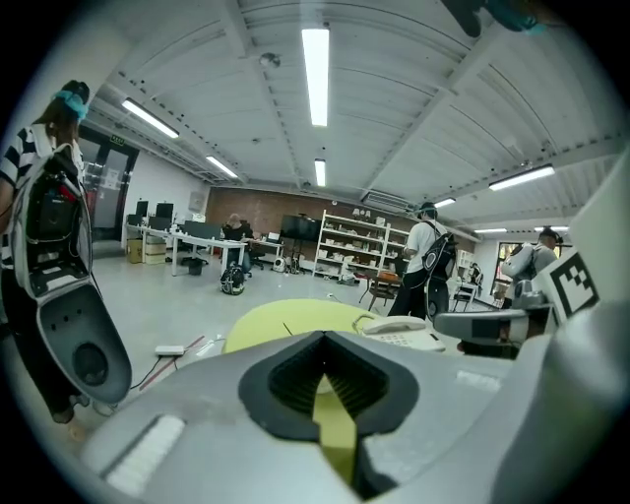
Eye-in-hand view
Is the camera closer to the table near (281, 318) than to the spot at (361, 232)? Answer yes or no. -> Yes.
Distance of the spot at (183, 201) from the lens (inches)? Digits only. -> 140
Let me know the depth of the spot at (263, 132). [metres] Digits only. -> 2.15
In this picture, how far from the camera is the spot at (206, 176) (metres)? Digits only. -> 3.80
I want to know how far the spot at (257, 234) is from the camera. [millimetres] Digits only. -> 4374
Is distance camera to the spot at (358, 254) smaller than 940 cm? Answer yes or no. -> Yes.
